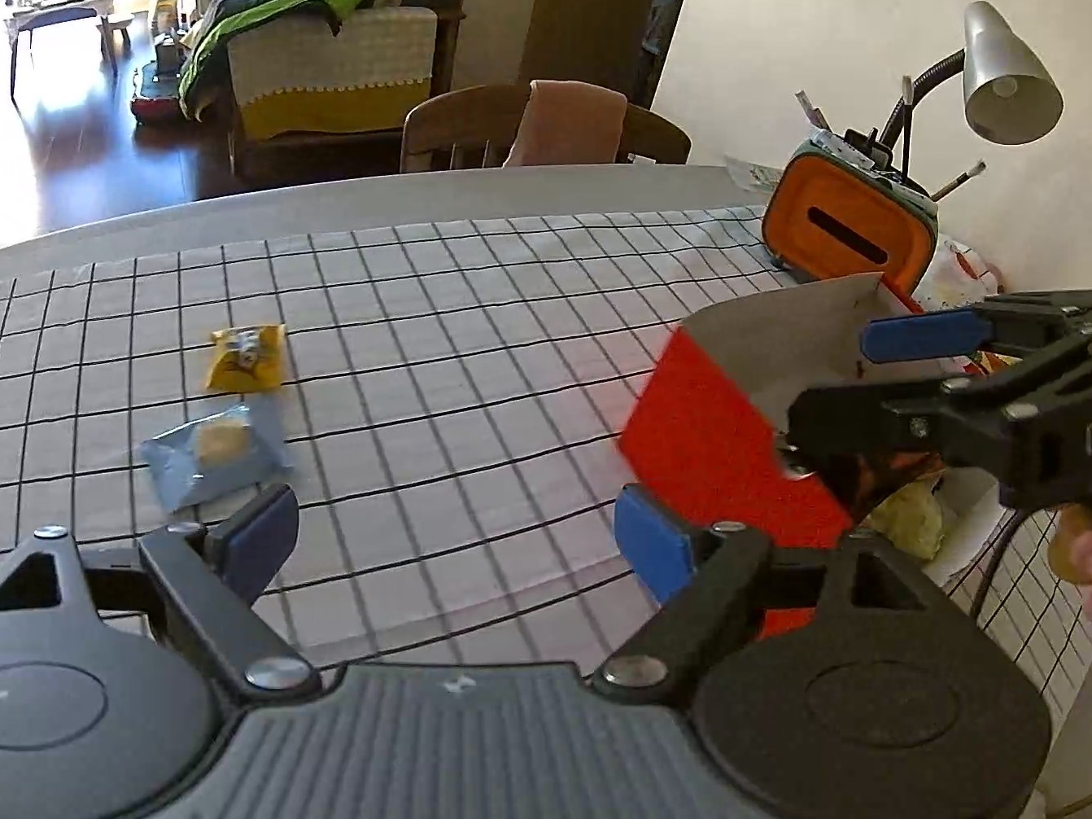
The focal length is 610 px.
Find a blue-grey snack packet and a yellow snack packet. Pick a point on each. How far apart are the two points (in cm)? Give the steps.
Blue-grey snack packet: at (218, 451), depth ≈ 32.4 cm
Yellow snack packet: at (246, 357), depth ≈ 37.5 cm
Offset across the image ≈ 5.2 cm
Depth offset = 37.5 - 32.4 = 5.1 cm
Straight-line distance = √(offset across the image² + depth offset²) = √(5.2² + 5.1²) = 7.3 cm
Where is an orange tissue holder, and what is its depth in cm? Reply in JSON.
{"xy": [851, 229], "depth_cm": 52.8}
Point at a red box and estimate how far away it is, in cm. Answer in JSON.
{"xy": [717, 449], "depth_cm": 31.1}
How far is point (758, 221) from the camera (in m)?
0.682
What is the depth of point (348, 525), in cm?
32.5
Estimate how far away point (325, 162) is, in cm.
202.0
